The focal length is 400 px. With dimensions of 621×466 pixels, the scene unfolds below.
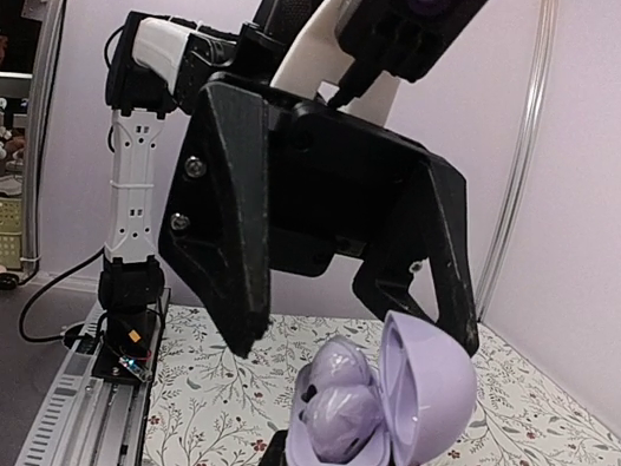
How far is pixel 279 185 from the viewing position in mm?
152

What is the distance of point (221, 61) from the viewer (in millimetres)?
240

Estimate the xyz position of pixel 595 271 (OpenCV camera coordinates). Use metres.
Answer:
(0.534, 0.072, 0.622)

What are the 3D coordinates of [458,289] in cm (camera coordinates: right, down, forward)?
(4.4, 1.7, 11.2)

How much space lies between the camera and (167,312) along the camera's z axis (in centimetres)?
68.0

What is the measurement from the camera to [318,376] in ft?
0.279

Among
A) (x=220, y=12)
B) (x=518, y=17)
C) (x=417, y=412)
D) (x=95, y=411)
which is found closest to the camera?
(x=417, y=412)

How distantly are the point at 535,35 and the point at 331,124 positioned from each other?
0.942m

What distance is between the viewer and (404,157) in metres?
0.151

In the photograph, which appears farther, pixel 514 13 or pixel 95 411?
pixel 514 13

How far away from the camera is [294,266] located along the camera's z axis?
0.550ft

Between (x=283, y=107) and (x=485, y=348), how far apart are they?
0.772 m

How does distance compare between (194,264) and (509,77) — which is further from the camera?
(509,77)

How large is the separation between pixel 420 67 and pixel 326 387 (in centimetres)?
11.2

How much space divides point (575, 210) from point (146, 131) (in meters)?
0.774

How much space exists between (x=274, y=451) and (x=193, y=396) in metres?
0.456

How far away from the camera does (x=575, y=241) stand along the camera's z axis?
0.680 metres

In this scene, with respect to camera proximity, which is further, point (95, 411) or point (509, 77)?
point (509, 77)

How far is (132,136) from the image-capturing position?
1.473 feet

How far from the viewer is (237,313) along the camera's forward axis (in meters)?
0.085

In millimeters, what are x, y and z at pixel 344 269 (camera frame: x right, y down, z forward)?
(69, 76, 828)

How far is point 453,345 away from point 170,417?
45.3cm

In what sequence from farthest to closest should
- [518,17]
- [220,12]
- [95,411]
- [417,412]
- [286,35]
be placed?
[518,17]
[220,12]
[95,411]
[286,35]
[417,412]
